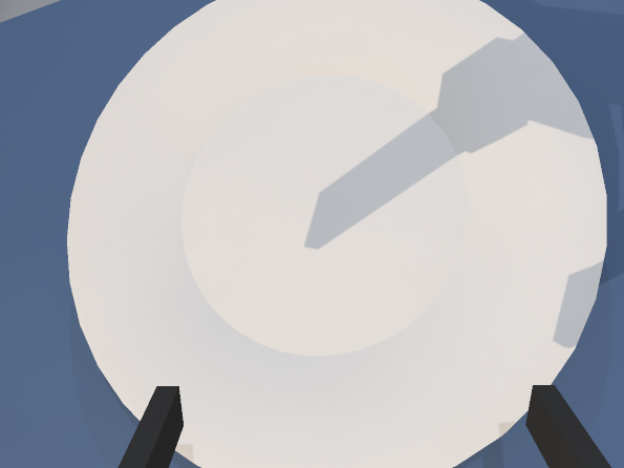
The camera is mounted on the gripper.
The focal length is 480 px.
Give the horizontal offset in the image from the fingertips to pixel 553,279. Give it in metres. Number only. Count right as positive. 0.07
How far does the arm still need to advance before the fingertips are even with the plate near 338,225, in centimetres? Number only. 7
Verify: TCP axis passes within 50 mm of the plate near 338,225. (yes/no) Yes.
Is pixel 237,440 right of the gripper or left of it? left
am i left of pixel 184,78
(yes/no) No.
